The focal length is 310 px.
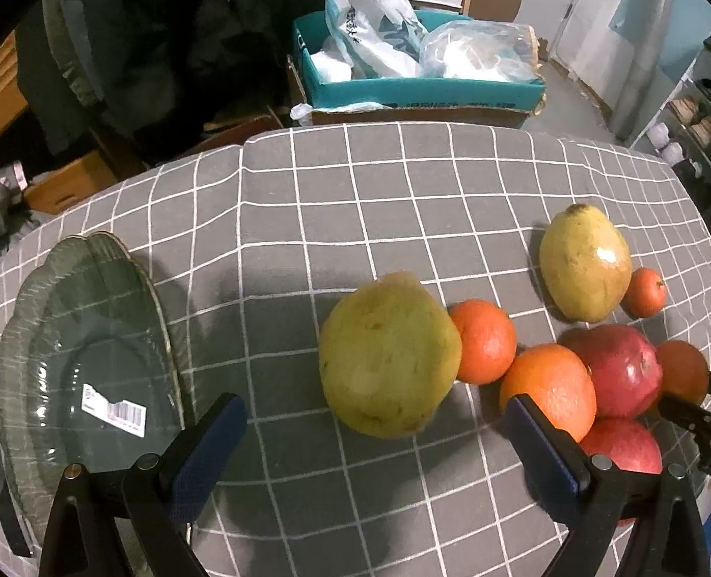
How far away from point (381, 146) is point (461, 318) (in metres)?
0.143

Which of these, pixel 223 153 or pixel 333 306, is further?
pixel 223 153

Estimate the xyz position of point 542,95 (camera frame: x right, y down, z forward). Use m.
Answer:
(0.285, -0.309, 0.354)

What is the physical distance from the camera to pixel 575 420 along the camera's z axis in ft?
0.378

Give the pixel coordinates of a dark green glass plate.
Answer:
(35,328)

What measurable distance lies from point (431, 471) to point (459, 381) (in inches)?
2.20

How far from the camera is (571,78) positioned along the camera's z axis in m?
1.084

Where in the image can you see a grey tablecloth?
[366,201]

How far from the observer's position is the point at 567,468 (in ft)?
0.185

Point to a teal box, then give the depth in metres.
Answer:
(417,89), 0.323 metres

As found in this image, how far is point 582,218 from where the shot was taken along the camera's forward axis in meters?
0.161

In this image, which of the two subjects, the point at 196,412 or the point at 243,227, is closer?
the point at 196,412

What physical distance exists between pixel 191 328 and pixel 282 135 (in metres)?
0.152

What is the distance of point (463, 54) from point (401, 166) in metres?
0.305

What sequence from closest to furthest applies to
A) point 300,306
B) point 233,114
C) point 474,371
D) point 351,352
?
point 351,352
point 474,371
point 300,306
point 233,114

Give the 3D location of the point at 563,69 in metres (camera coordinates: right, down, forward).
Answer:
(1.099, -1.225, 1.100)

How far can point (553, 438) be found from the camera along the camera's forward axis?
0.224 feet

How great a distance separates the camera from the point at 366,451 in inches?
5.77

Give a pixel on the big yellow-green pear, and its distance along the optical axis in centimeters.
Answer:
[389, 353], 11.1 centimeters

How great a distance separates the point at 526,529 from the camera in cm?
12.9

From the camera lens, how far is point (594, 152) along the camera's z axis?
24.6cm
